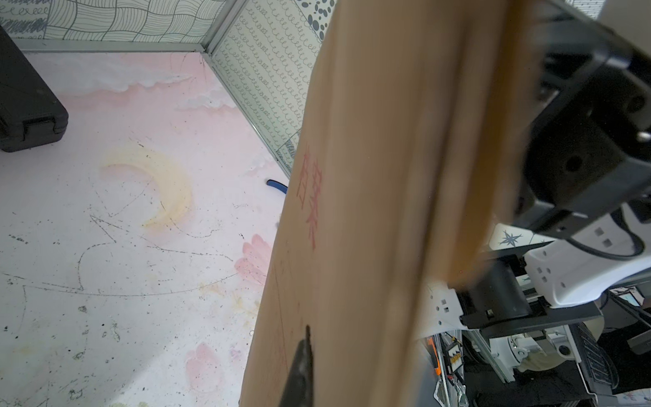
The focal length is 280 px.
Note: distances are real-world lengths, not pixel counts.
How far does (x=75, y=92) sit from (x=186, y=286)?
1.172 ft

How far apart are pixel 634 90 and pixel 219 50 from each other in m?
0.905

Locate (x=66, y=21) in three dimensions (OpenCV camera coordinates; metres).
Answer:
(-0.451, -0.297, 0.462)

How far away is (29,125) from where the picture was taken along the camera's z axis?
33.8cm

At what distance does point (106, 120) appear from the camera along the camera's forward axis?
0.471 metres

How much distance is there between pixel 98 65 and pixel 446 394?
116.4 cm

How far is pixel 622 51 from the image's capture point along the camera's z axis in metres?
0.104

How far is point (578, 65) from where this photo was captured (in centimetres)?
10.3

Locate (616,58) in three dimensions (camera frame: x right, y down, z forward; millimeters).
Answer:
(103, -48, 103)

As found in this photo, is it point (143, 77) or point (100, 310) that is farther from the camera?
point (143, 77)

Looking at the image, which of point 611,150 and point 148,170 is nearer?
point 611,150

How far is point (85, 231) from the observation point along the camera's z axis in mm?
385

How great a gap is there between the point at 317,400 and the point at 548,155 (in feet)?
0.425

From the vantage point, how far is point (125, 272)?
40.1 centimetres

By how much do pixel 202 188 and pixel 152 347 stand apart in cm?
27.7

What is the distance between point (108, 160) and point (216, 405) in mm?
398

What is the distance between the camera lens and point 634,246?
0.229 m

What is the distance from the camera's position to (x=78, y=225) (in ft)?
1.252

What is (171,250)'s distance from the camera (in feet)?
1.520

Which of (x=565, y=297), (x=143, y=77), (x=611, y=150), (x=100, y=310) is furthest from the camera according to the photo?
(x=143, y=77)

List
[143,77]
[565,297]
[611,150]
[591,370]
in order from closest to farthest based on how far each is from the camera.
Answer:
[611,150] < [565,297] < [143,77] < [591,370]

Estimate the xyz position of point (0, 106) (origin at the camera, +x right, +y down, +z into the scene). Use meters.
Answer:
(-0.390, -0.109, 0.317)
